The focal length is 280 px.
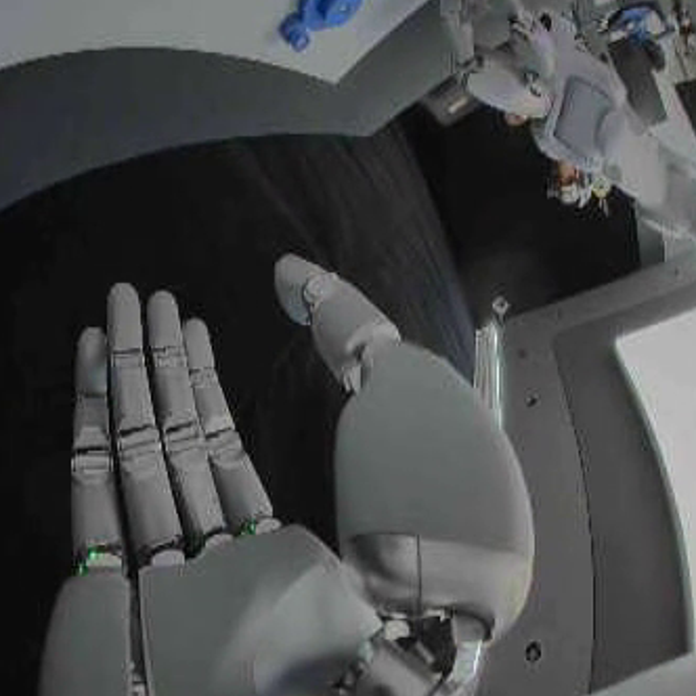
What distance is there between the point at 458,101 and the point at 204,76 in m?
1.795

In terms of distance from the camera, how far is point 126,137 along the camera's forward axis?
154mm

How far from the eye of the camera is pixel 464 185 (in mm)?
2346

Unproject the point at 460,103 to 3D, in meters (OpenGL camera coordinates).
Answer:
(0.726, 1.146, -1.448)

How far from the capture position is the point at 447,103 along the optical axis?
145.4 cm

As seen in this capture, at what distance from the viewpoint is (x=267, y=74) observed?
22.1cm

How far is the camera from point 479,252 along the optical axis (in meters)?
2.620

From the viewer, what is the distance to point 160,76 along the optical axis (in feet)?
0.439

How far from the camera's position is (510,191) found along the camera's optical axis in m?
2.201

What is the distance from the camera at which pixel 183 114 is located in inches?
7.33

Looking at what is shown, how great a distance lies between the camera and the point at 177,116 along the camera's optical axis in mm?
182

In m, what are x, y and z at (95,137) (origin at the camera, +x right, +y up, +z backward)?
(-0.169, 0.126, -0.126)

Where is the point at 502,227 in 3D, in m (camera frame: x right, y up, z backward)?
(1.442, 0.869, -2.401)
